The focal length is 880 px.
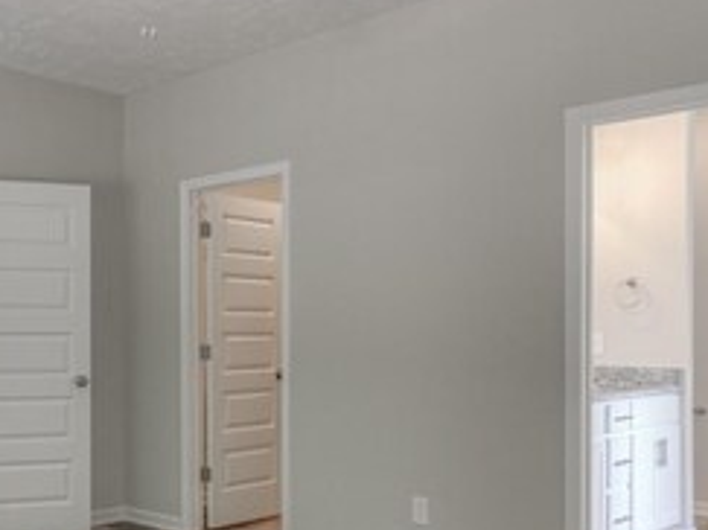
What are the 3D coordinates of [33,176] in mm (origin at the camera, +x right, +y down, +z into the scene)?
(-1910, -541, 5062)

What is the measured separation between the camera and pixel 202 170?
5.20m

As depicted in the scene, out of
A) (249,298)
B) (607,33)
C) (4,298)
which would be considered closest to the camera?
(607,33)

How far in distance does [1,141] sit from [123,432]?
6.46 feet

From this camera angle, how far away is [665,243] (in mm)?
5906

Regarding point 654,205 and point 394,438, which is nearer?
point 394,438

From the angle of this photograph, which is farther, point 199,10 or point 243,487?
point 243,487

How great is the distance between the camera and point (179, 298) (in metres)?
5.27

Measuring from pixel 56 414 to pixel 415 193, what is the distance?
237 centimetres

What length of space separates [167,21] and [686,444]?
3.85 meters

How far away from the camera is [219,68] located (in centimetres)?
514

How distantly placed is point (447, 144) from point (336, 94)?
70 centimetres

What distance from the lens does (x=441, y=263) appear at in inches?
167

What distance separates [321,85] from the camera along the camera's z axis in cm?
470

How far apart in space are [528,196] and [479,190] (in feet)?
0.76

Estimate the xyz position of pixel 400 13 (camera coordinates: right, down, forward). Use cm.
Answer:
(18, -117, 443)

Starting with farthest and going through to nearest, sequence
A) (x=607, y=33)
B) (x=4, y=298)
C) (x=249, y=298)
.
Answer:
(x=249, y=298) > (x=4, y=298) > (x=607, y=33)

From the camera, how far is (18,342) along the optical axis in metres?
4.76

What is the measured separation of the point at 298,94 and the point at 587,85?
1.51m

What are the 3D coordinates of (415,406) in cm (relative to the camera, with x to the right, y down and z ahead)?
(26, 67, 427)

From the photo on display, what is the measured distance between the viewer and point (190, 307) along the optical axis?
5231 mm

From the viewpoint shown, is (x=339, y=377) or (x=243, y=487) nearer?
(x=339, y=377)

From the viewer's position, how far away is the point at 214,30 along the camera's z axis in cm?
454
